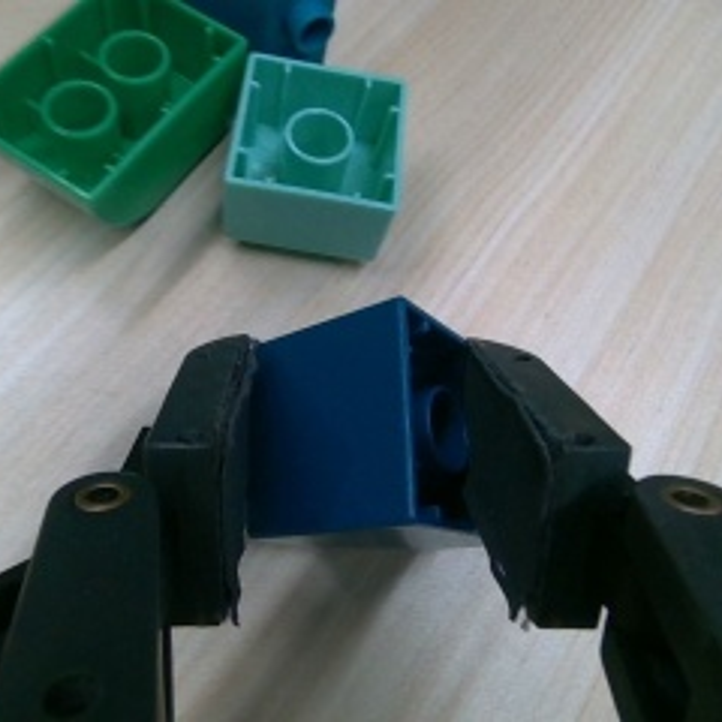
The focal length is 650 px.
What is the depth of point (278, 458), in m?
0.10
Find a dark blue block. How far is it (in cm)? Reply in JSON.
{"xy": [380, 428], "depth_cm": 8.7}
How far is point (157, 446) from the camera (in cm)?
7.5
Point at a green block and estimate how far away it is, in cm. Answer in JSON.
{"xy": [103, 109], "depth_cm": 12.2}
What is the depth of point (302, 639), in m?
0.11
